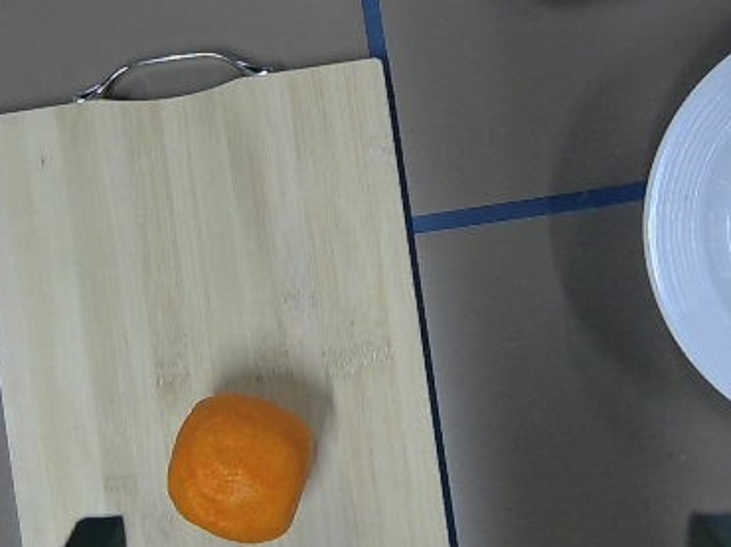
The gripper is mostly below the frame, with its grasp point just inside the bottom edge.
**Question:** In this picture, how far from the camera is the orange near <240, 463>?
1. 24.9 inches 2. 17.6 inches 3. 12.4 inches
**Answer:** 2

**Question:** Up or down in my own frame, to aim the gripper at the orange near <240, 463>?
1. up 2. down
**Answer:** 2

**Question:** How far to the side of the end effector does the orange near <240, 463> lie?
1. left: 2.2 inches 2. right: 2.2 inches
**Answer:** 1

